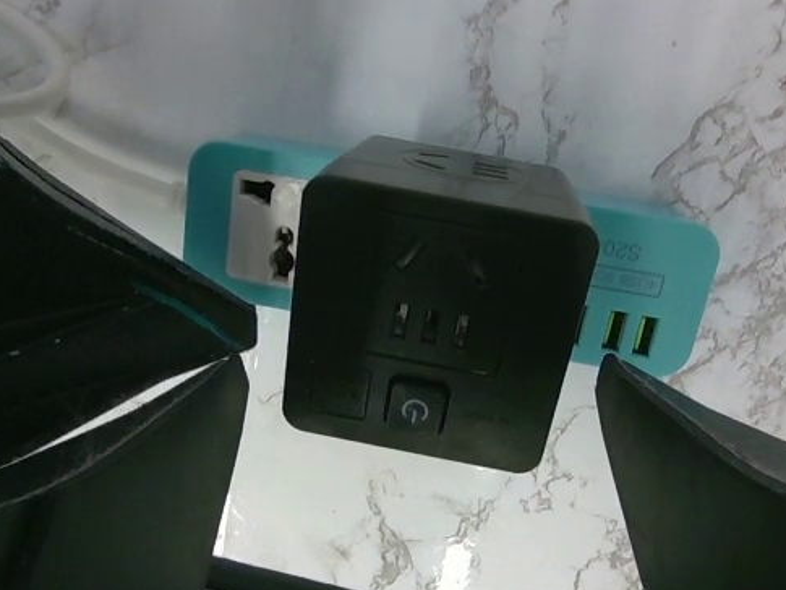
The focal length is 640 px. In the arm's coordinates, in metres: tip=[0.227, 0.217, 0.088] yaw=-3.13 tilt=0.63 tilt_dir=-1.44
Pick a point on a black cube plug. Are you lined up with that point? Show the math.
Black cube plug: at (431, 302)
Where the gripper would land if lowered straight down: (419, 375)
Error right in the picture ≈ 0.004 m
Error up in the picture ≈ 0.022 m
Picture right, in the arm's axes = (cos(yaw), sin(yaw)) = (cos(-3.13), sin(-3.13)) = (-1.000, -0.012)
Picture up, in the arm's axes = (-sin(yaw), cos(yaw)) = (0.012, -1.000)
Move = error right × picture right + error up × picture up = 0.004 × (-1.000, -0.012) + 0.022 × (0.012, -1.000) = (-0.004, -0.022) m
New position = tip + move = (0.227, 0.217) + (-0.004, -0.022) = (0.223, 0.195) m
Length of the move = √((-0.004)² + (-0.022)²) = 0.022 m
Lined up (within 0.02 m)? 0.022 ≥ 0.02, so no
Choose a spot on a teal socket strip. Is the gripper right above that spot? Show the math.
Teal socket strip: at (650, 277)
Where the gripper would land if lowered straight down: (419, 375)
Error right in the picture ≈ 0.063 m
Error up in the picture ≈ 0.013 m
Picture right, in the arm's axes = (cos(yaw), sin(yaw)) = (cos(-3.13), sin(-3.13)) = (-1.000, -0.012)
Picture up, in the arm's axes = (-sin(yaw), cos(yaw)) = (0.012, -1.000)
Move = error right × picture right + error up × picture up = 0.063 × (-1.000, -0.012) + 0.013 × (0.012, -1.000) = (-0.063, -0.014) m
New position = tip + move = (0.227, 0.217) + (-0.063, -0.014) = (0.164, 0.203) m
Length of the move = √((-0.063)² + (-0.014)²) = 0.065 m
Lined up (within 0.02 m)? 0.065 ≥ 0.02, so no
